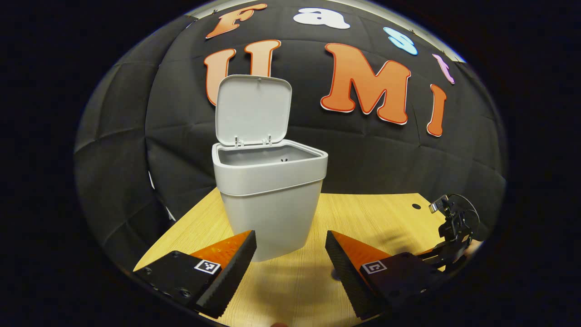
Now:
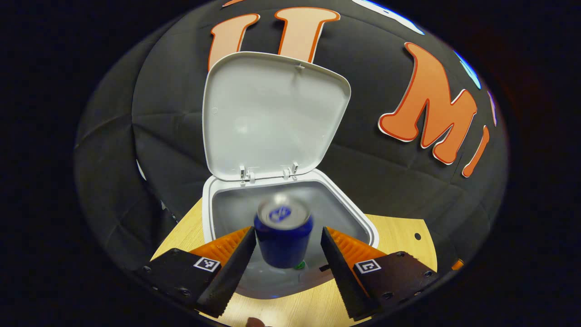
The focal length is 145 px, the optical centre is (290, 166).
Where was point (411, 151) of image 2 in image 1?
[359, 119]
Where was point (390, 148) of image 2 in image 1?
[342, 121]
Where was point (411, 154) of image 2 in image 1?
[360, 121]
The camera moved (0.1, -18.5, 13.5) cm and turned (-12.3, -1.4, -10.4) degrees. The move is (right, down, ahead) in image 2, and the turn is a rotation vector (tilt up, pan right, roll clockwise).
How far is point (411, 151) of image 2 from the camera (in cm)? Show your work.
Same point in image 1: (359, 119)
Lens distortion: too large to triangulate
Depth by eye ~ 25.5 cm
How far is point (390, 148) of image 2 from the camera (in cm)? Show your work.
Same point in image 1: (342, 121)
Lens distortion: too large to triangulate
Depth by eye ~ 26.8 cm
